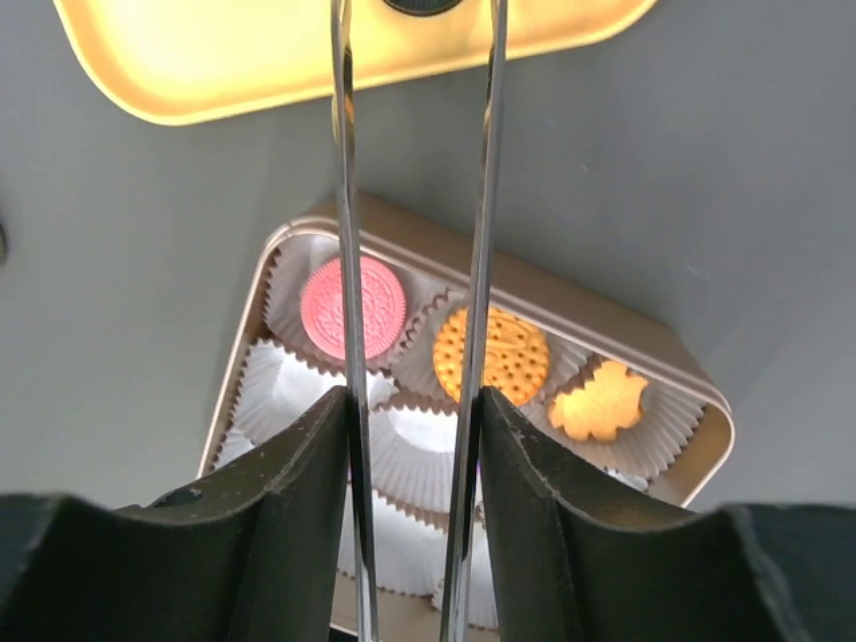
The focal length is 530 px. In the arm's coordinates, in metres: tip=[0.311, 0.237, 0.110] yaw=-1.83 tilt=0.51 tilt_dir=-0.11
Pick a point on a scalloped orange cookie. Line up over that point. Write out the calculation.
Scalloped orange cookie: at (515, 351)
Going straight down, the gripper lands at: (431, 315)
Offset right in the image ~ 0.035 m
Offset up in the image ~ -0.014 m
Image right, in the arm's axes = (cos(yaw), sin(yaw)) = (cos(-1.83), sin(-1.83)) = (-0.256, -0.967)
Image up, in the arm's axes = (-sin(yaw), cos(yaw)) = (0.967, -0.256)
Move = offset right * image right + offset up * image up = 0.035 * (-0.256, -0.967) + (-0.014) * (0.967, -0.256) = (-0.022, -0.030) m
New position = tip + move = (0.311, 0.237) + (-0.022, -0.030) = (0.289, 0.207) m
Length of the move = sqrt((-0.022)**2 + (-0.030)**2) = 0.037 m
Lined up already (within 0.02 m)? 0.037 >= 0.02, so no
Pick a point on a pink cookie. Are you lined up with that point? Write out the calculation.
Pink cookie: at (384, 304)
Going straight down, the gripper lands at: (431, 315)
Offset right in the image ~ -0.020 m
Offset up in the image ~ 0.002 m
Image right, in the arm's axes = (cos(yaw), sin(yaw)) = (cos(-1.83), sin(-1.83)) = (-0.256, -0.967)
Image up, in the arm's axes = (-sin(yaw), cos(yaw)) = (0.967, -0.256)
Move = offset right * image right + offset up * image up = -0.020 * (-0.256, -0.967) + 0.002 * (0.967, -0.256) = (0.007, 0.019) m
New position = tip + move = (0.311, 0.237) + (0.007, 0.019) = (0.318, 0.256) m
Length of the move = sqrt(0.007**2 + 0.019**2) = 0.02025 m
Lined up (within 0.02 m)? 0.02025 >= 0.02, so no
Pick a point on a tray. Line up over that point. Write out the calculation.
Tray: at (189, 60)
Going straight down, the gripper lands at: (431, 315)
Offset right in the image ~ -0.098 m
Offset up in the image ~ 0.096 m
Image right, in the arm's axes = (cos(yaw), sin(yaw)) = (cos(-1.83), sin(-1.83)) = (-0.256, -0.967)
Image up, in the arm's axes = (-sin(yaw), cos(yaw)) = (0.967, -0.256)
Move = offset right * image right + offset up * image up = -0.098 * (-0.256, -0.967) + 0.096 * (0.967, -0.256) = (0.118, 0.070) m
New position = tip + move = (0.311, 0.237) + (0.118, 0.070) = (0.429, 0.307) m
Length of the move = sqrt(0.118**2 + 0.070**2) = 0.137 m
Lined up already (within 0.02 m)? 0.137 >= 0.02, so no
